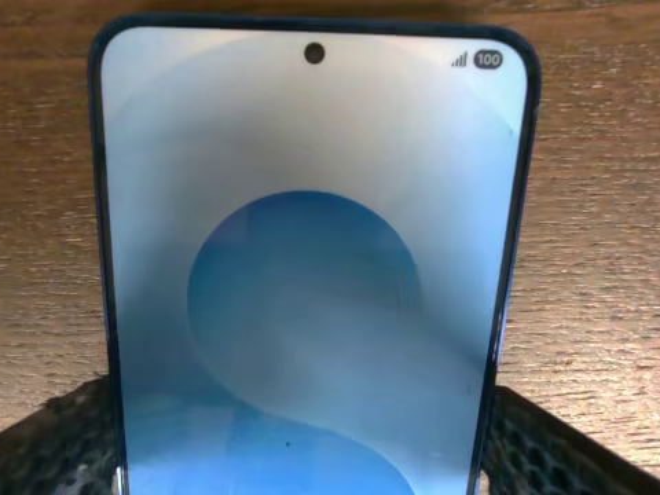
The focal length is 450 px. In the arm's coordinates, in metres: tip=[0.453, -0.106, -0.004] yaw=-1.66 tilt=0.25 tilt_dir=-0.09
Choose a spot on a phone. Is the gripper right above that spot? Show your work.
Phone: pixel (312, 143)
Spot straight below the gripper: (304, 406)
Error right in the image ≈ 0.000 m
Error up in the image ≈ 0.054 m
Image right, in the arm's axes = (cos(yaw), sin(yaw)) = (cos(-1.66), sin(-1.66)) = (-0.089, -0.996)
Image up, in the arm's axes = (-sin(yaw), cos(yaw)) = (0.996, -0.089)
Move = error right × image right + error up × image up = 0.000 × (-0.089, -0.996) + 0.054 × (0.996, -0.089) = (0.054, -0.005) m
New position = tip + move = (0.453, -0.106) + (0.054, -0.005) = (0.507, -0.111) m
Length of the move = √(0.054² + (-0.005)²) = 0.054 m
Lined up (within 0.02 m)? 0.054 ≥ 0.02, so no
